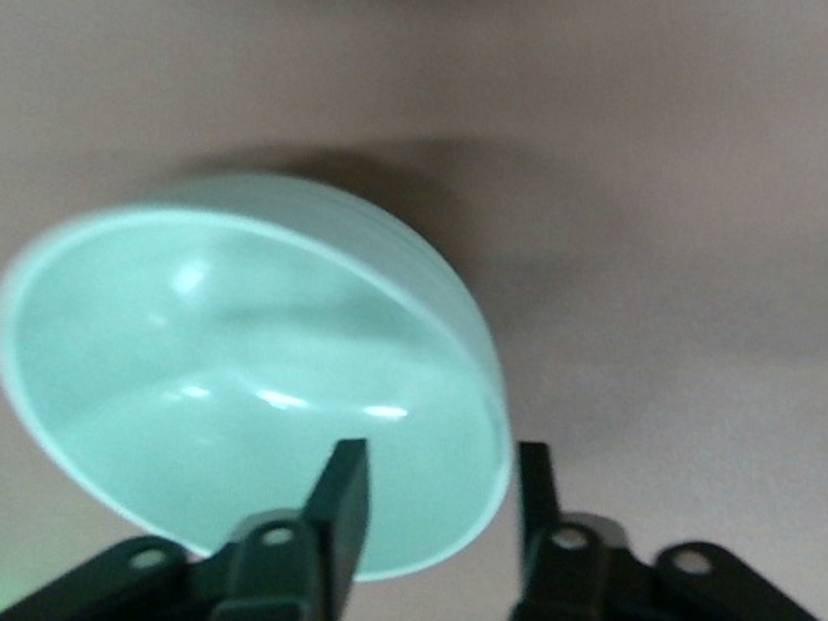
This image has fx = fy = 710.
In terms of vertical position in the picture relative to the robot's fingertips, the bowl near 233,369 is further up.
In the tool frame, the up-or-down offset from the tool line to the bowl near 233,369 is 0.006 m up.
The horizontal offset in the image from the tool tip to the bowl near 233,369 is 0.072 m left.
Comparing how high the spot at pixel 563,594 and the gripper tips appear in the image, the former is lower.
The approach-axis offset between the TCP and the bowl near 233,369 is 0.065 m.
